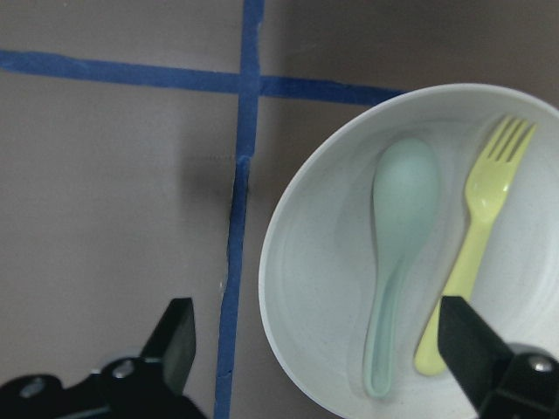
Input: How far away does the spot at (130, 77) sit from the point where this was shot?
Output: 19.8 cm from the camera.
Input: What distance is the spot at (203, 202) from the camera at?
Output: Depth: 21.9 cm.
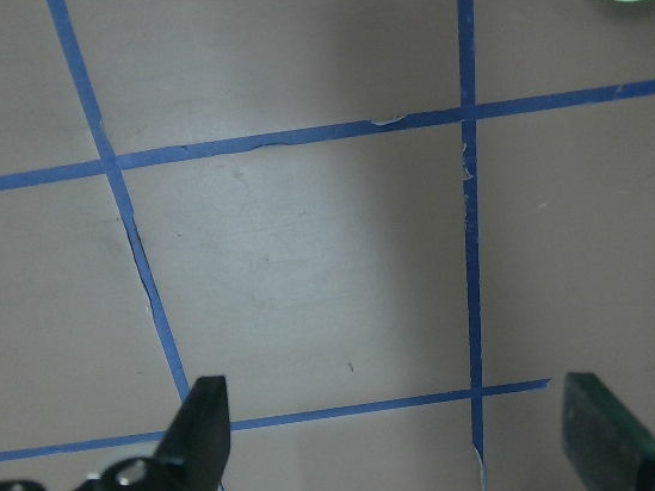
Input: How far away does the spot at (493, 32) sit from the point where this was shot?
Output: 34.4 cm from the camera.
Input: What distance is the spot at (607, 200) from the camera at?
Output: Depth: 39.3 cm.
